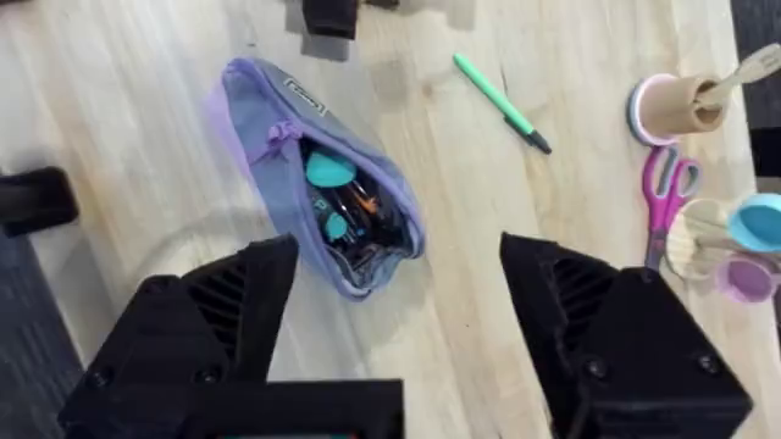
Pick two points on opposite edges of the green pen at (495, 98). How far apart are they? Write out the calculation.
Real span: about 14.3 cm
Edges: (454, 55), (548, 153)
Span in pixels = sqrt((548 - 454)^2 + (153 - 55)^2) = 136 px
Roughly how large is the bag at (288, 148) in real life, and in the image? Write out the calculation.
Real span: about 20.8 cm
Edges: (222, 79), (398, 262)
Span in pixels = sqrt((398 - 222)^2 + (262 - 79)^2) = 254 px
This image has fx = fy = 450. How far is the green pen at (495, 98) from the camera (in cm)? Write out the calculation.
Depth = focal length * real span / span in pixels = 450 * 14.3 / 136 = 47.3 cm
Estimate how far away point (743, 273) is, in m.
0.495
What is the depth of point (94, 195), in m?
0.371
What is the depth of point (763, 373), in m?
0.598
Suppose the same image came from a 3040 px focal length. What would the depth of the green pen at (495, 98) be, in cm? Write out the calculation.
Depth = focal length * real span / span in pixels = 3040 * 14.3 / 136 = 319.6 cm
